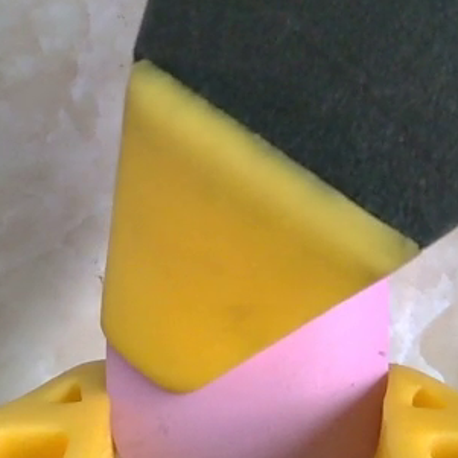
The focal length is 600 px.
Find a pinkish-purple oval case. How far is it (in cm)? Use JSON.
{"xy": [253, 426], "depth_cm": 7.8}
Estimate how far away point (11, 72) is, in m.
0.284
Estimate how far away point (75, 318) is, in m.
0.223
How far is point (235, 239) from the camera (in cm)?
6.4
